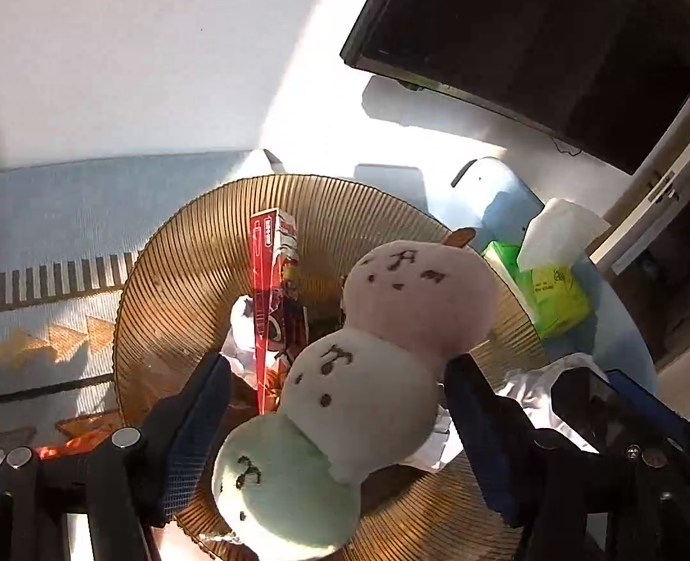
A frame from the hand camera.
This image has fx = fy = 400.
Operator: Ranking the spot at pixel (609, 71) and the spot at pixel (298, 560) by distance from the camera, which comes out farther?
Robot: spot at pixel (609, 71)
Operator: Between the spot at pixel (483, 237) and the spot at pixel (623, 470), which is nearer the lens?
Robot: spot at pixel (623, 470)
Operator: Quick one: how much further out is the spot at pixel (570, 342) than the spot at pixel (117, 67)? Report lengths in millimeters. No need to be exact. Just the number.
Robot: 206
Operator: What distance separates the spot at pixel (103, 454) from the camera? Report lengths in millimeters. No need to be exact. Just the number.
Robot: 67
